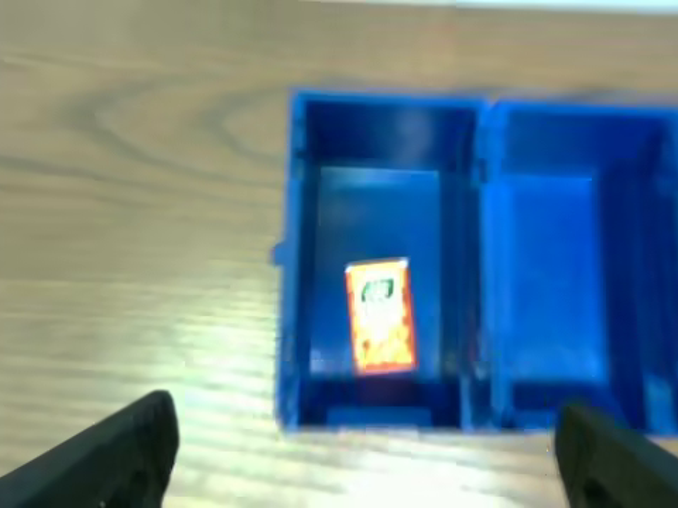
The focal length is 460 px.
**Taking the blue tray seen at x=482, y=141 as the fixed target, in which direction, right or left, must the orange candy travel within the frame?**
right

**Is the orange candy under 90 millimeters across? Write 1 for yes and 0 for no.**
1

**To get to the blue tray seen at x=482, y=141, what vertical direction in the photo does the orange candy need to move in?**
up

